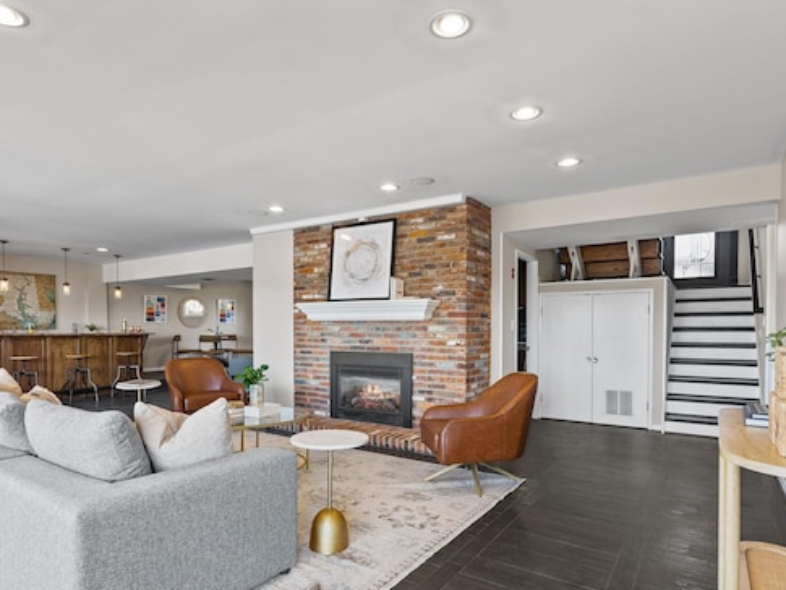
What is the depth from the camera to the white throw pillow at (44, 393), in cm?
315.1
